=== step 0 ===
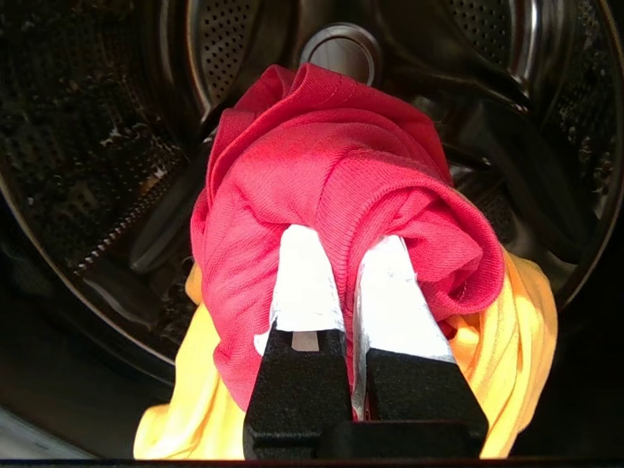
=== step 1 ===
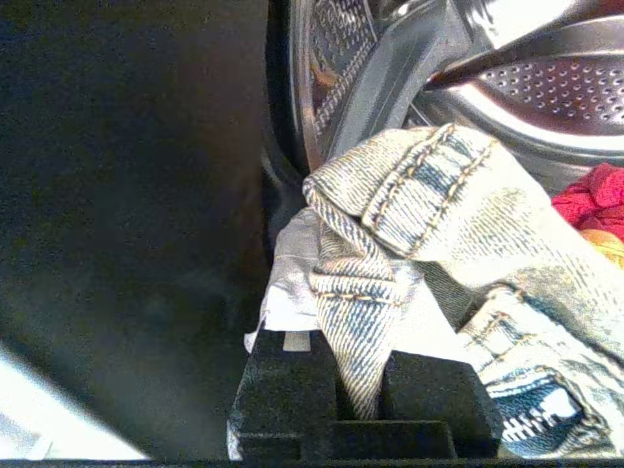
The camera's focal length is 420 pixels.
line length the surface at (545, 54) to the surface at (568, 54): 2.6cm.
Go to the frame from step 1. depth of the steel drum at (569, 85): 53.3cm.
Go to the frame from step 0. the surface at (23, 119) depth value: 36.6cm.
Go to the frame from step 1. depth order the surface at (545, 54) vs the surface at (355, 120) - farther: The surface at (545, 54).
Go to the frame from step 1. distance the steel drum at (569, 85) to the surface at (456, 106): 13.7cm.
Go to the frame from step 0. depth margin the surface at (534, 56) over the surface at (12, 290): 19.7cm.
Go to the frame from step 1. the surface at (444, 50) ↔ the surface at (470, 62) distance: 6.8cm.
